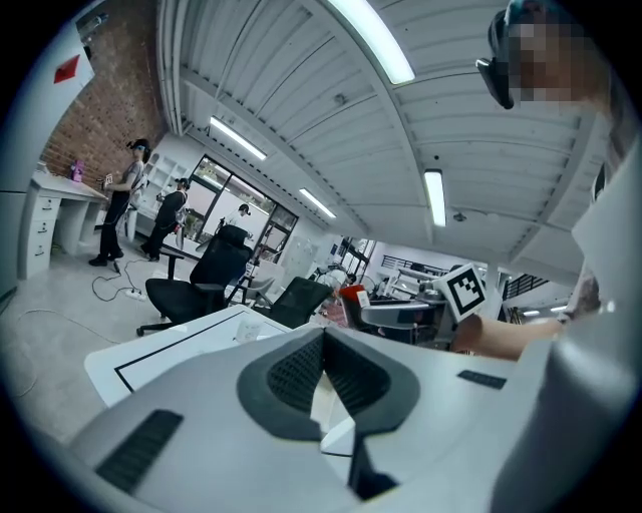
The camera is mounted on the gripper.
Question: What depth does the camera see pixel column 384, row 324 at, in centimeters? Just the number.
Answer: 18.3

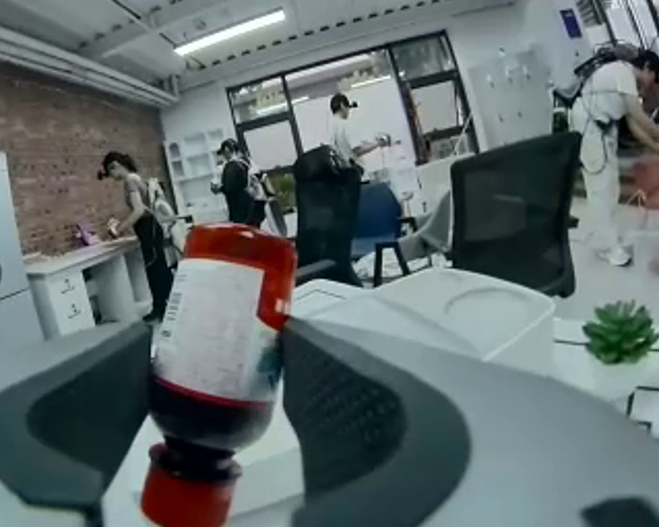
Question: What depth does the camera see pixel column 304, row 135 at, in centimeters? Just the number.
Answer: 399.7

